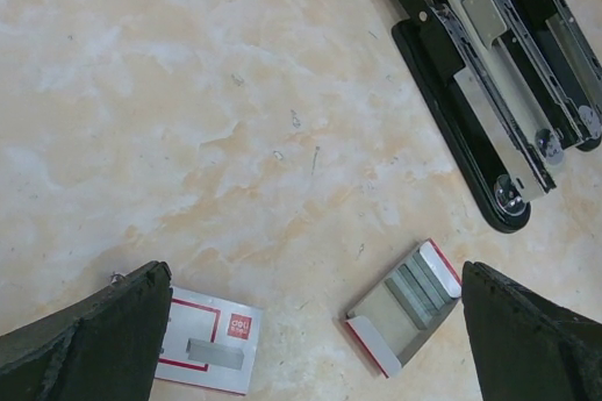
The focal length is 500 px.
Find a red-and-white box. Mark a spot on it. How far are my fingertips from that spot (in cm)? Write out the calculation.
Where the fingertips would meet: pixel (315, 275), depth ≈ 14.9 cm
Red-and-white box: pixel (213, 327), depth ≈ 22.1 cm
Forward = object depth - fingertip depth = 22.1 - 14.9 = 7.2 cm
Right of the fingertips ≈ -4.5 cm
Down from the fingertips ≈ 3.2 cm
Straight-line distance = √(forward² + right² + down²) = √(7.2² + (-4.5)² + 3.2²) = 9.1 cm
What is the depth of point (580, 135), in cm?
34.0
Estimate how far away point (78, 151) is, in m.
0.226
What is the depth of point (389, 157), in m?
0.306
